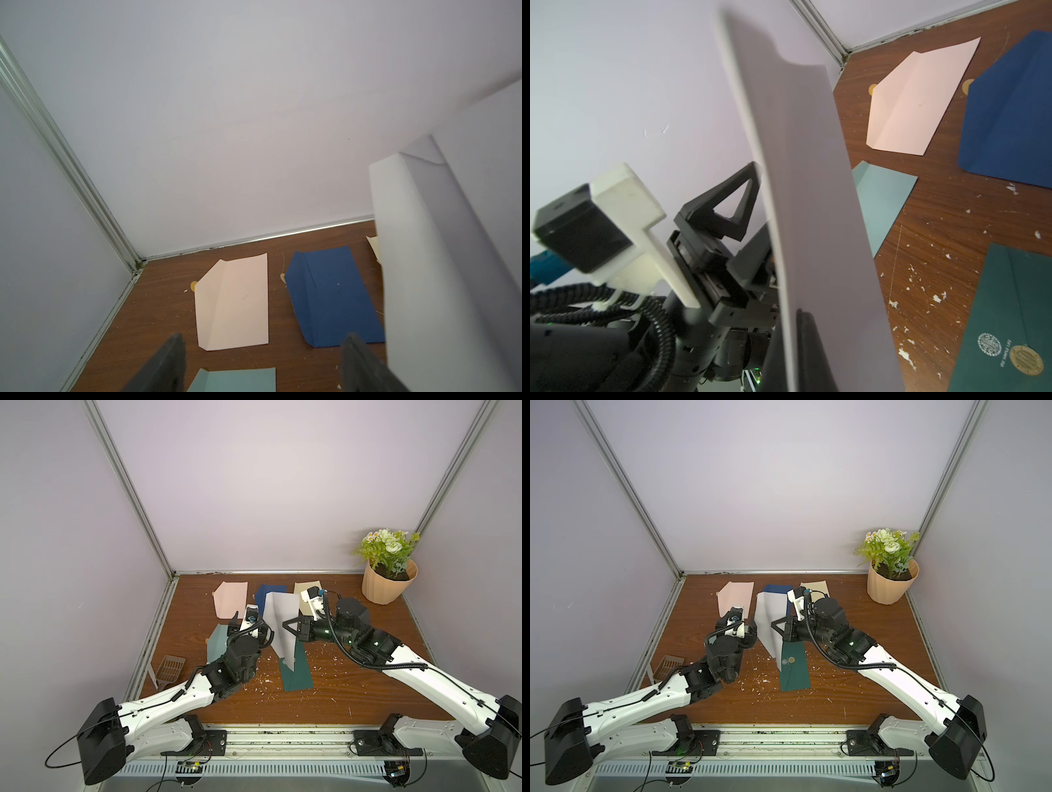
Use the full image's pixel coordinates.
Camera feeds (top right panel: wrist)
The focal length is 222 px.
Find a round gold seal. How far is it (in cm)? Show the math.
Position in the image: (1026, 361)
Opposite edges: (1019, 370), (1034, 351)
Span in the image = √((1034 - 1019)² + (370 - 351)²) = 24 px
Physical span ≈ 2.5 cm
Depth = focal length · physical span / span in the image = 222 · 2.5 / 24 = 23.1 cm
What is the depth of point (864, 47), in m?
0.697
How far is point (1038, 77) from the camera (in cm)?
32.5
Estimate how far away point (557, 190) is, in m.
0.479
